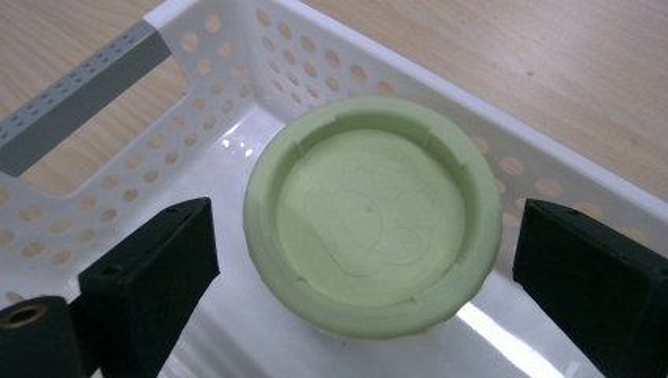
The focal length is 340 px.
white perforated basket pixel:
(118,207)
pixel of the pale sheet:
Not visible.
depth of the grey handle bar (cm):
13.1
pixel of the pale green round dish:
(374,214)
